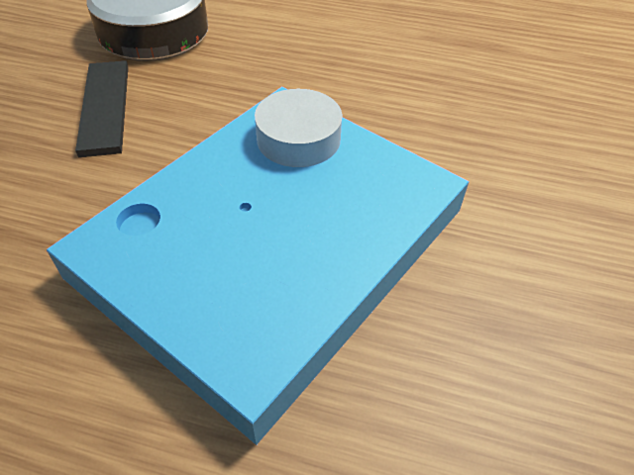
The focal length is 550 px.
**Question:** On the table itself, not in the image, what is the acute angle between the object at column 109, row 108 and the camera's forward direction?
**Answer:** 11 degrees

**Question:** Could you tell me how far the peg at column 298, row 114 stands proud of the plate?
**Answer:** 1.7 cm

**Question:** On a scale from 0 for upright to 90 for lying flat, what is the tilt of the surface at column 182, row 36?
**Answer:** 0 degrees

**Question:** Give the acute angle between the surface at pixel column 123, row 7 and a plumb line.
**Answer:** 90 degrees

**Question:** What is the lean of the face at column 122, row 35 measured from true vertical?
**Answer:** 0 degrees

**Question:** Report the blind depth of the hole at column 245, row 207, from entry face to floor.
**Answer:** 0.4 cm

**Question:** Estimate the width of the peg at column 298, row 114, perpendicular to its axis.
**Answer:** 4.9 cm

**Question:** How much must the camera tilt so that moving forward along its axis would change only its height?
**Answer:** 40 degrees

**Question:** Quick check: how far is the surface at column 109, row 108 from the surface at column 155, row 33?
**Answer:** 6.9 cm

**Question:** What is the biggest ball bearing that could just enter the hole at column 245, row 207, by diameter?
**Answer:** 0.6 cm

